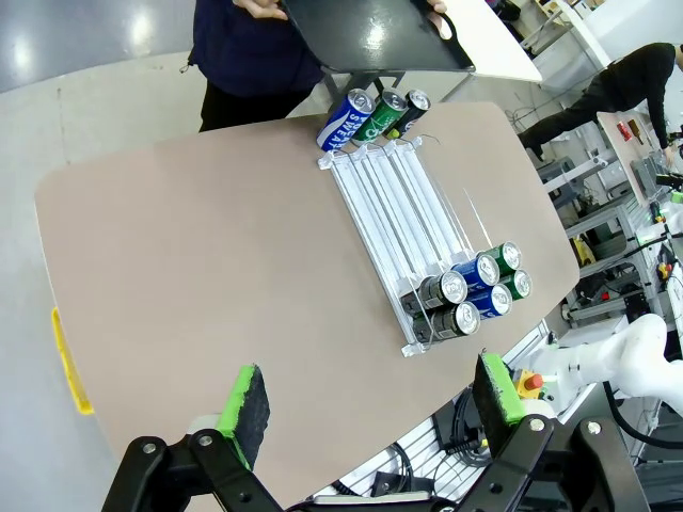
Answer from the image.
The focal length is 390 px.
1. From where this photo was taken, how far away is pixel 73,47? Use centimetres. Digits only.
136.0
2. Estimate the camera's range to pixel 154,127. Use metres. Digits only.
1.463
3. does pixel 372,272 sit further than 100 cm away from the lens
no
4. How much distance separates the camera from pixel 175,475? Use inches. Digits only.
3.6
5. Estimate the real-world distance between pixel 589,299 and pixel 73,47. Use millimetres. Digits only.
3356
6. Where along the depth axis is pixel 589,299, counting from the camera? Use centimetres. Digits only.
220.8
